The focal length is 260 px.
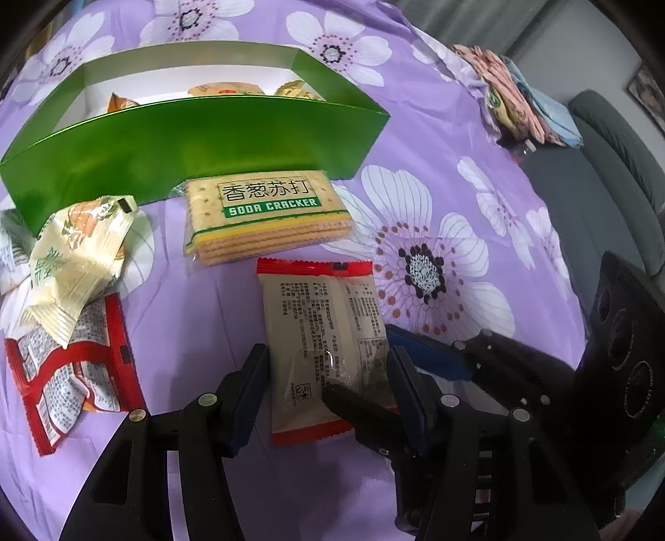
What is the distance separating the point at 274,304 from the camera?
0.409 ft

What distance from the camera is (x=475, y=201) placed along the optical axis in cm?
31.1

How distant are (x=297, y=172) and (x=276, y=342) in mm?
117

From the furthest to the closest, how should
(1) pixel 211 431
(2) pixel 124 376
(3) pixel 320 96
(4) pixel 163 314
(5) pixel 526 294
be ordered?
(5) pixel 526 294 > (3) pixel 320 96 > (4) pixel 163 314 > (2) pixel 124 376 > (1) pixel 211 431

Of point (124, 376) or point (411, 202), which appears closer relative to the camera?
point (124, 376)

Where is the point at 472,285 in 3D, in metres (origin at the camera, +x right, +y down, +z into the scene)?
(0.129, 0.001, 0.207)

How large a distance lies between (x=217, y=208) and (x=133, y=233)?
0.058m

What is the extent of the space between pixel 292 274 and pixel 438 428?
0.335 feet

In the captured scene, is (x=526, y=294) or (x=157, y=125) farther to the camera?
(x=526, y=294)

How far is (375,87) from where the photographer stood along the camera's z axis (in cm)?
39.0

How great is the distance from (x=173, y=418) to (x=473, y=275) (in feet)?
0.808

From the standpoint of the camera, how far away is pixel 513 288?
24.4 centimetres

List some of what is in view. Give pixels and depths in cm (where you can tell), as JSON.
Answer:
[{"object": "purple flower cloth", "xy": [457, 208], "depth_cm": 27.0}, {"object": "green box", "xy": [195, 137], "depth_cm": 11.0}, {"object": "cream bag", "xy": [79, 254]}, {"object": "red bag", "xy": [62, 366]}, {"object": "beige pack", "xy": [320, 316], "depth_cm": 12.6}]

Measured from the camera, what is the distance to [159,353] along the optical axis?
98mm

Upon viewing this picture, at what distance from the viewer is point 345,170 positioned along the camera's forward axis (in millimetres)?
200

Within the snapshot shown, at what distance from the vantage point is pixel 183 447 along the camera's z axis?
0.167 feet

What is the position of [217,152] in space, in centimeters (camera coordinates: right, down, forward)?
(-6.7, -7.9, 12.7)

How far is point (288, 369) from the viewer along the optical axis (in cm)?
11.1
